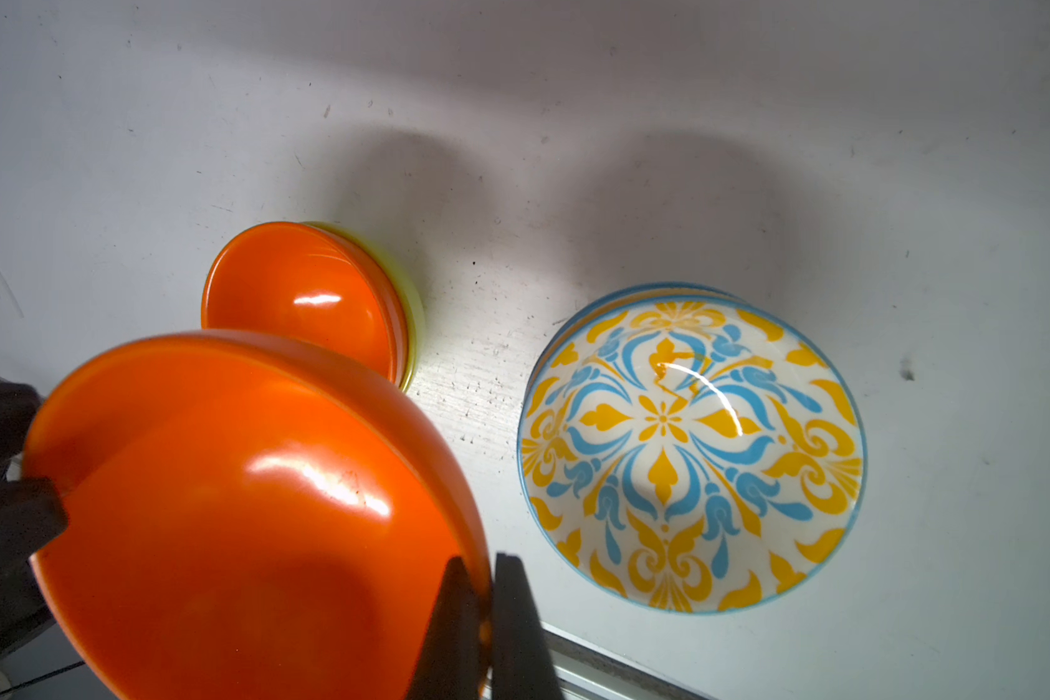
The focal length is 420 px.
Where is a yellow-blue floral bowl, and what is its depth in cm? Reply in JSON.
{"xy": [691, 445], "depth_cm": 19.9}
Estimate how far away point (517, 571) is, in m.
0.088
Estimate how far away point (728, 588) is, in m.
0.169
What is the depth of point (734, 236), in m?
0.218
